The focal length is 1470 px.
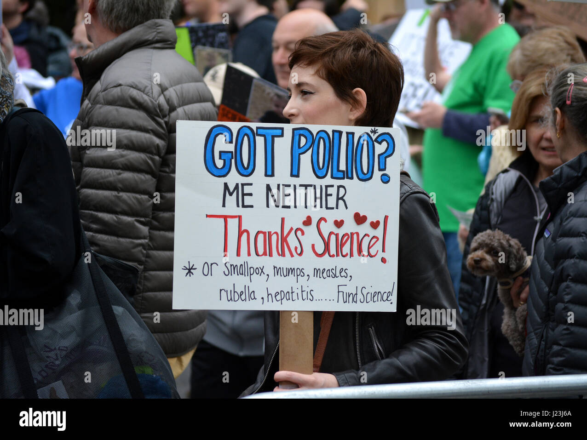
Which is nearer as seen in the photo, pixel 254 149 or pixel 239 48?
pixel 254 149

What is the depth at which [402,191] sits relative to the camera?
4.57 m

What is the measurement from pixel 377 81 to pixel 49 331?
4.24ft

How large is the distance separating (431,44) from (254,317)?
13.7 feet

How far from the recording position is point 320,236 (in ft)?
14.3

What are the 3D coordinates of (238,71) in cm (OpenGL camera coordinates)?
(-31, 84, -823)

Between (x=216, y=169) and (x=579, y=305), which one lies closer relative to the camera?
(x=216, y=169)

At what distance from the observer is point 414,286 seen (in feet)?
14.6

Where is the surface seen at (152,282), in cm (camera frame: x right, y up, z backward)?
(-59, -26, -609)

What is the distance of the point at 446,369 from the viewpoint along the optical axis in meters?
4.51

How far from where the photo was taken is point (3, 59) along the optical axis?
16.1 feet

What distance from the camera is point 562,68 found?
6.40m

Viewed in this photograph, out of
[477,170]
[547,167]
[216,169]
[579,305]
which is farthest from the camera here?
[477,170]

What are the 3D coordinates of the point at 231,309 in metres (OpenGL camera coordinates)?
(-0.18, -0.26, -4.20)

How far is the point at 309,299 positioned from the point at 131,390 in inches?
24.5

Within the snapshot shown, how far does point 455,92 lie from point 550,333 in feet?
16.1

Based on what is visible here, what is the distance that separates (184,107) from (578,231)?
186cm

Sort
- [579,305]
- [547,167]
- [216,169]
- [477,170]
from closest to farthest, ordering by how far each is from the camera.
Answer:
[216,169] < [579,305] < [547,167] < [477,170]

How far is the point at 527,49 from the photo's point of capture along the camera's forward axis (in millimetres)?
8311

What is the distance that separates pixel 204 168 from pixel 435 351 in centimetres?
90

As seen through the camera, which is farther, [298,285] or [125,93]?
[125,93]

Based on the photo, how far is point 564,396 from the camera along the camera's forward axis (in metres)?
4.16

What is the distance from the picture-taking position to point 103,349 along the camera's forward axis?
4.43 meters
